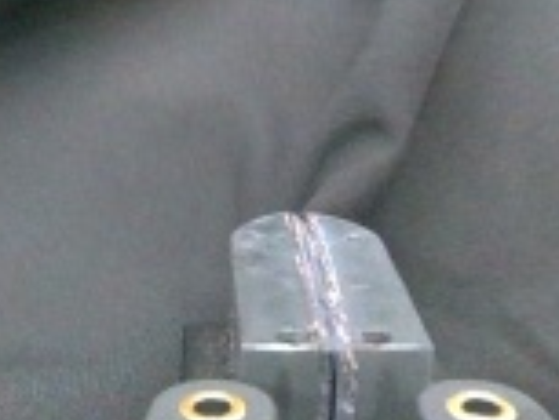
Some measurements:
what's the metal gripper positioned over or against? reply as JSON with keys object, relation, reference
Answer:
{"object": "metal gripper", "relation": "against", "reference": "dark grey fabric"}
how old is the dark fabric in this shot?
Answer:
Can't tell from the photo.
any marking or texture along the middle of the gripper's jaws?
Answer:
Yes, speckled, glittery-looking strips run along the seam between the two jaws.
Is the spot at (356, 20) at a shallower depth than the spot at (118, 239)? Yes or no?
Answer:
no
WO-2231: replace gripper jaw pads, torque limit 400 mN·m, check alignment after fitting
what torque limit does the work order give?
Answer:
400 mN·m
